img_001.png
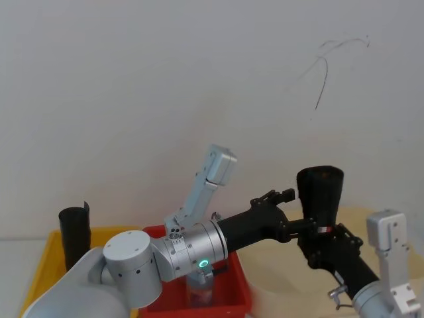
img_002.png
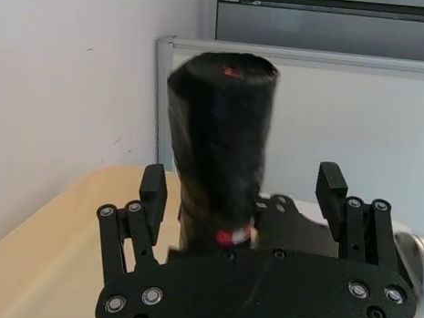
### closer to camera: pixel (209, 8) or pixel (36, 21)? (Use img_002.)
It's pixel (36, 21).

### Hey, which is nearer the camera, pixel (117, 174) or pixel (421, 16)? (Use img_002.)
Pixel (117, 174), it seems.

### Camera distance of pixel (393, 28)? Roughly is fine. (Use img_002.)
Around 77 centimeters.

